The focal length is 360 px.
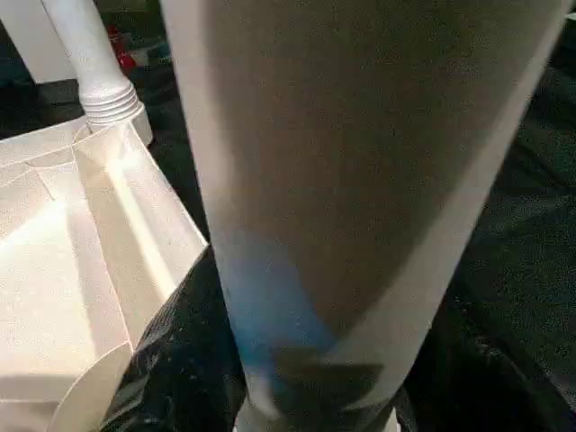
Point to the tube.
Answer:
(342, 180)

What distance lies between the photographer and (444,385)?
0.224 ft
